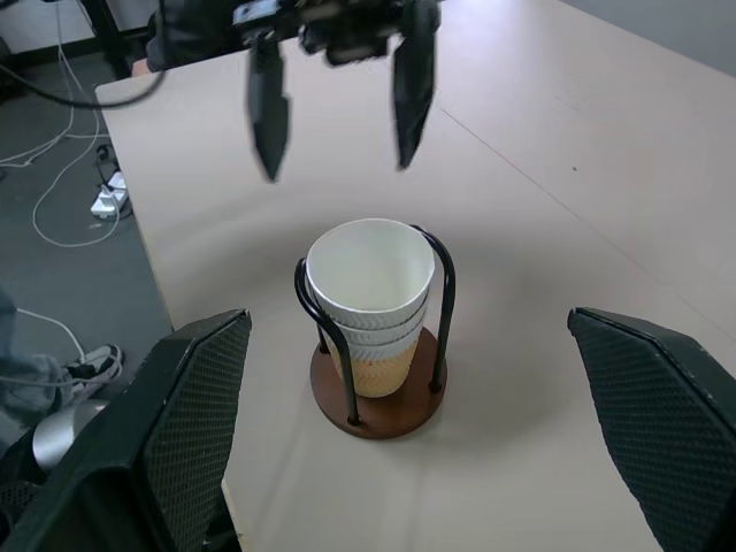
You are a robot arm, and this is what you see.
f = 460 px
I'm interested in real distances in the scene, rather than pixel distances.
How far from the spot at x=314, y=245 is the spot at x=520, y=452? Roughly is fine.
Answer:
My estimate is 197 millimeters.
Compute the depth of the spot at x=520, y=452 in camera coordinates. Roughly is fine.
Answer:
It's roughly 308 millimeters from the lens.
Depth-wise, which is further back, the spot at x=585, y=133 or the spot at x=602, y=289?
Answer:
It would be the spot at x=585, y=133.
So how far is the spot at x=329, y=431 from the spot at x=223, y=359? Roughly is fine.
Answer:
Estimated: 253 millimeters.
